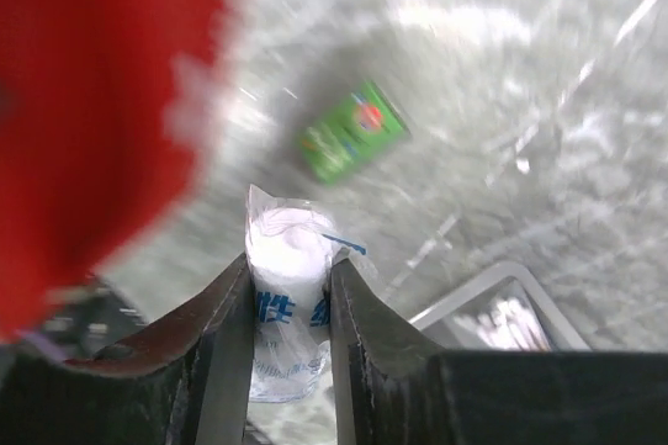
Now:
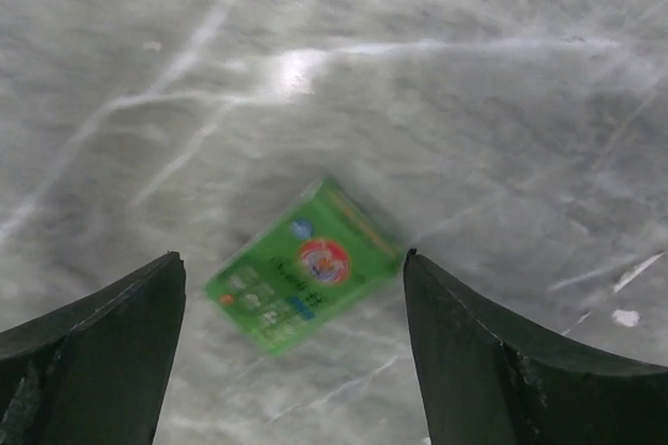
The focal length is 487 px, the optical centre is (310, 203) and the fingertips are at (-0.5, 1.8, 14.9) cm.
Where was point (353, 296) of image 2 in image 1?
[380, 139]
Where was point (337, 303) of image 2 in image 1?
[371, 146]
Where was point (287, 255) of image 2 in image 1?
[348, 113]
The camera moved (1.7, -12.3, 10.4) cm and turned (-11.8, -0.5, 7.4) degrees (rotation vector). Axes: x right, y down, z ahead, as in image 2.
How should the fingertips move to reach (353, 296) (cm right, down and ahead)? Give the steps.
Same point in image 1: (380, 139)
Lens distortion: small
Without the rotation = (380, 139) rotated by (11.8, 0.5, -7.4) degrees = (372, 23)
Shift in y = 23 - 296 = -273 px
Pixels from centre = 23 - 203 = -180 px
Depth = (focal length * move down - pixels from centre * move ahead) / shift = (487 * (-12.3) - (-180) * 10.4) / (-273) = (-5990.1 - (-1872)) / (-273) = -4118.1 / (-273) = 15.1 cm
Right of the camera = (x - centre x) * depth / focal length = (353 - 310) * 15.1 / 487 = 1.3 cm
Down from the camera = (y - centre y) * depth / focal length = (296 - 203) * 15.1 / 487 = 2.9 cm
From the fingertips = (right, down, depth) - fingertips = (1.3, 2.9, 15.1) - (-0.5, 1.8, 14.9) = (1.8, 1.1, 0.2) cm
Would the fingertips close on that exact spot? yes
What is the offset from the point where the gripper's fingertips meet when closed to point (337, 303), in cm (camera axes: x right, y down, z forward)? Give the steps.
Same point in image 1: (371, 146)
Lens distortion: small
Without the rotation = (371, 146) rotated by (11.8, 0.5, -7.4) degrees = (363, 32)
Shift in y = 32 - 303 = -271 px
Pixels from centre = 32 - 203 = -171 px
Depth = (focal length * move down - pixels from centre * move ahead) / shift = (487 * (-12.3) - (-171) * 10.4) / (-271) = (-5990.1 - (-1778.4)) / (-271) = -4211.7 / (-271) = 15.5 cm
Right of the camera = (x - centre x) * depth / focal length = (337 - 310) * 15.5 / 487 = 0.9 cm
Down from the camera = (y - centre y) * depth / focal length = (303 - 203) * 15.5 / 487 = 3.2 cm
From the fingertips = (right, down, depth) - fingertips = (0.9, 3.2, 15.5) - (-0.5, 1.8, 14.9) = (1.4, 1.4, 0.6) cm
Would the fingertips close on that exact spot? maybe
